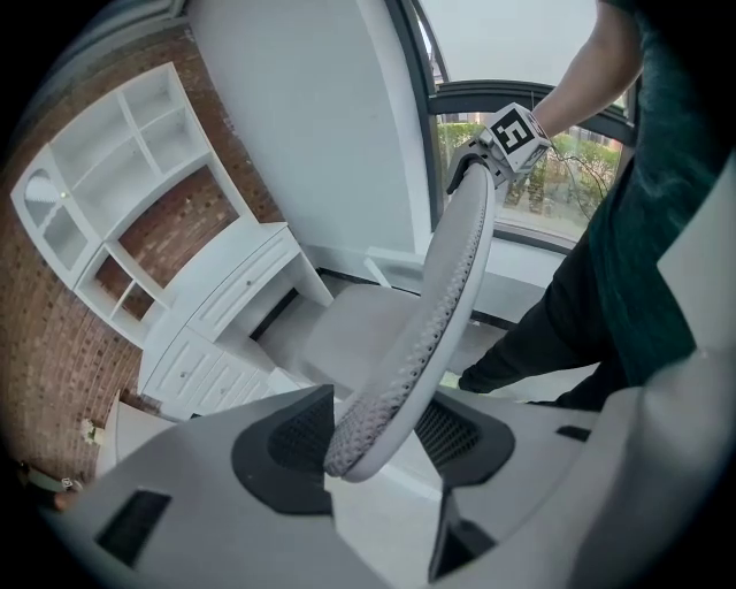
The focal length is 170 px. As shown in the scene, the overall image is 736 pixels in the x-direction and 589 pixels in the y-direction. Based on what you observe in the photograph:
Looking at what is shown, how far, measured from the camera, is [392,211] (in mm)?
730

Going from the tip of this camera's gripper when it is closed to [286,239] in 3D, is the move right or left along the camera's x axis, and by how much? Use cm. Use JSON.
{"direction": "left", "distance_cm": 39.5}

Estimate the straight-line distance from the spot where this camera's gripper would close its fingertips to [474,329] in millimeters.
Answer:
1043

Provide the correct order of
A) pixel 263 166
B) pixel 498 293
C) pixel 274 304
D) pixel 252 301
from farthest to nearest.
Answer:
pixel 274 304 → pixel 252 301 → pixel 263 166 → pixel 498 293

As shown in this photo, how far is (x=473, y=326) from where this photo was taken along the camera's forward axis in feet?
3.118

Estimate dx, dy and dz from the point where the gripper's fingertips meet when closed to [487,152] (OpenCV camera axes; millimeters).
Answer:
(184, -289, 90)

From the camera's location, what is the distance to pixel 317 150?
0.653 meters

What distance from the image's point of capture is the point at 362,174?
65.6 centimetres

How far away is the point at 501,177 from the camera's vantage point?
0.691 feet

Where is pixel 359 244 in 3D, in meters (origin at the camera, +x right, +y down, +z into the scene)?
(-0.063, -0.325, 1.051)

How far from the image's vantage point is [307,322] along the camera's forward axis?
53.23 inches

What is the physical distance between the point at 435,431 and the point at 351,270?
131.1cm

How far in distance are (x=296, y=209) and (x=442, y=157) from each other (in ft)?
3.286

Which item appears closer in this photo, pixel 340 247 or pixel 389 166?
pixel 389 166

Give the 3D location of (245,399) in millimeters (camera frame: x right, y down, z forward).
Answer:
(-683, 571, 748)

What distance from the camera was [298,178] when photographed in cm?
86.4

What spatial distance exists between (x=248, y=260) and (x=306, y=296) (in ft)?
2.891

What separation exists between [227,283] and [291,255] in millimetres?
322

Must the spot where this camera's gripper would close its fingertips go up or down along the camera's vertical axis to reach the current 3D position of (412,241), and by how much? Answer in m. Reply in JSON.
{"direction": "up", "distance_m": 0.322}

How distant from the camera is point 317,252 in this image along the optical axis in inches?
56.51

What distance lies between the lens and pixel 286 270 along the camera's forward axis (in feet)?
4.285

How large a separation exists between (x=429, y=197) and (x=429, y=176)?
10.9 centimetres

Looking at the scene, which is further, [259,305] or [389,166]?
[259,305]

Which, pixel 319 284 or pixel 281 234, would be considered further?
pixel 319 284

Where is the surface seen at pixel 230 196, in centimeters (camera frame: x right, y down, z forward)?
(-85.5, -61.9, 80.6)

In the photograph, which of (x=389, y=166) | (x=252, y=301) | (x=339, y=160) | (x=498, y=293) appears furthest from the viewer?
(x=252, y=301)

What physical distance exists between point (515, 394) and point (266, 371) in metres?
1.363
